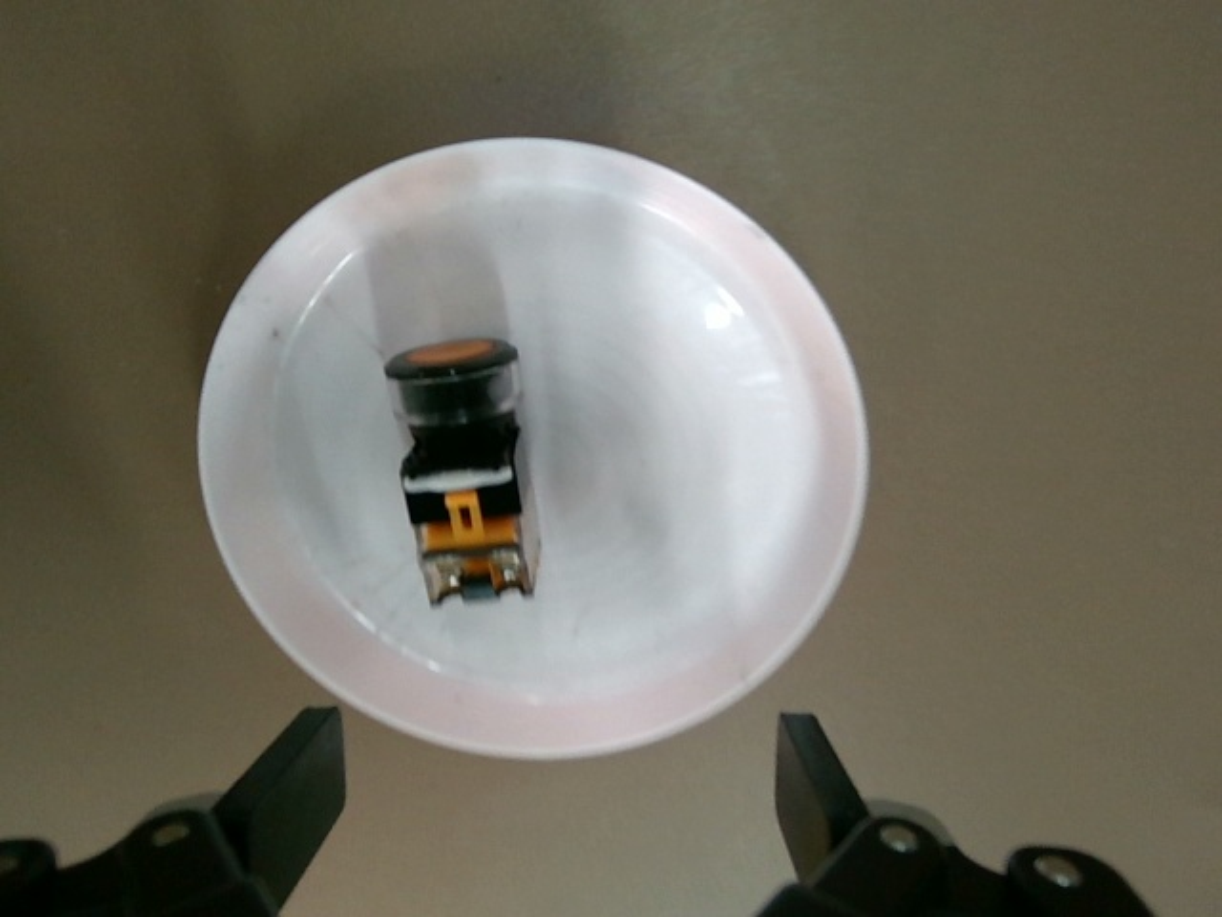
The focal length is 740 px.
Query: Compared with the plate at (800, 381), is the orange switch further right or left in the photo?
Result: left
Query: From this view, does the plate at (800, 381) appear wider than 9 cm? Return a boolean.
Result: true
